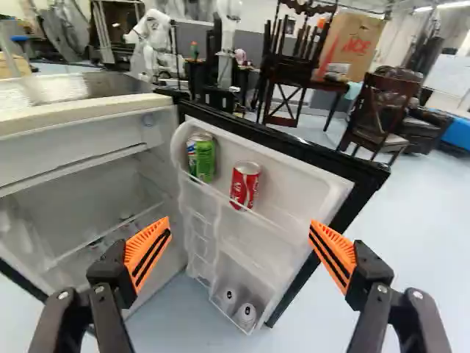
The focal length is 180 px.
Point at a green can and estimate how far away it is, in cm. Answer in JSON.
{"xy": [200, 145], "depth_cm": 38.8}
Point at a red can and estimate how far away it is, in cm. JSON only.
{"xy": [245, 176], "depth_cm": 33.9}
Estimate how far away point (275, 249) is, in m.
0.42
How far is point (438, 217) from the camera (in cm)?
149.0
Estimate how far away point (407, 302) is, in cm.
9.8
